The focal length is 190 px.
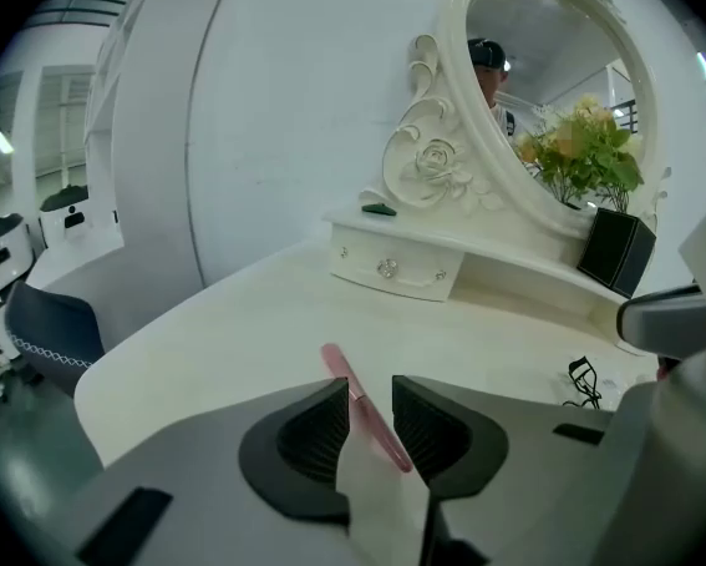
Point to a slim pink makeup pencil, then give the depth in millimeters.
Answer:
(361, 404), 114 millimeters

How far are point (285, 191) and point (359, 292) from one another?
32.4 cm

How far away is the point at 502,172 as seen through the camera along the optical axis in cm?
21.8

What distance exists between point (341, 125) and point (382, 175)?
0.15 meters

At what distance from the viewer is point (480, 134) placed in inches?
8.08

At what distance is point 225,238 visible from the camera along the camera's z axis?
20.57 inches

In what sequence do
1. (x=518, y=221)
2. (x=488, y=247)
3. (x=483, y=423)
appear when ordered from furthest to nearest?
(x=518, y=221), (x=488, y=247), (x=483, y=423)

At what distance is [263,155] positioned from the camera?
1.257 ft

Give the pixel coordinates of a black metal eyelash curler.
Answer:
(584, 375)

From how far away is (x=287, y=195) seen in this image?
40.7cm

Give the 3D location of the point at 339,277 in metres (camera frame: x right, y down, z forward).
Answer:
(-0.020, -0.008, 0.272)

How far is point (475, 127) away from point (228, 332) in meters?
0.41

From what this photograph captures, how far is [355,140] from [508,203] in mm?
301

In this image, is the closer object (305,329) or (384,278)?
(305,329)

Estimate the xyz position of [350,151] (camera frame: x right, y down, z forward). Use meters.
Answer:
(-0.008, -0.260, 0.329)

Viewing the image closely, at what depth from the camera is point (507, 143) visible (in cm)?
19.6

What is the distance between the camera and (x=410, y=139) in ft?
0.82

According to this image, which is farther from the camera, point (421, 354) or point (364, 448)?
point (421, 354)

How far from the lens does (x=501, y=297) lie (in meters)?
0.27
